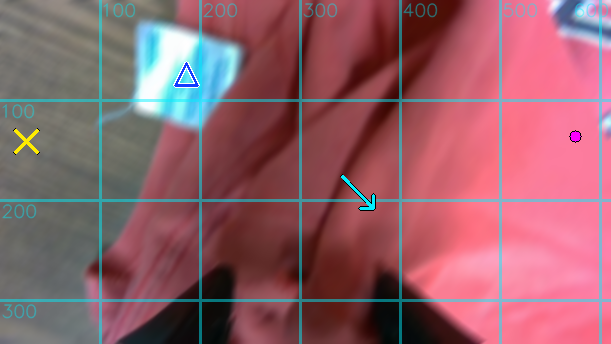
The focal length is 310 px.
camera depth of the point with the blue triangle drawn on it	111 mm.
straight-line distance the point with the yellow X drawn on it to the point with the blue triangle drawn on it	74 mm.
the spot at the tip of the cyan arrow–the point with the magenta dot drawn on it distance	79 mm.
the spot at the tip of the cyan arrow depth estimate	106 mm.
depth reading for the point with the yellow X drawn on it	123 mm.
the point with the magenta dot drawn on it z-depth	111 mm.
